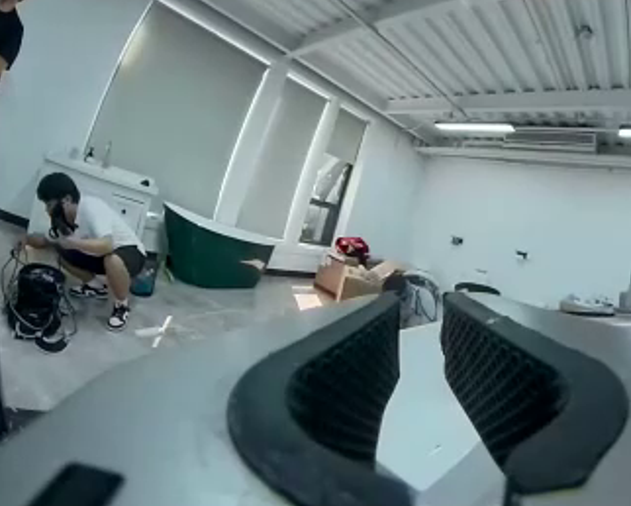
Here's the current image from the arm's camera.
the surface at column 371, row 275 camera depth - 342 centimeters.
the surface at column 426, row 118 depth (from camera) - 411 centimeters.
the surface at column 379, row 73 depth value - 333 centimeters.
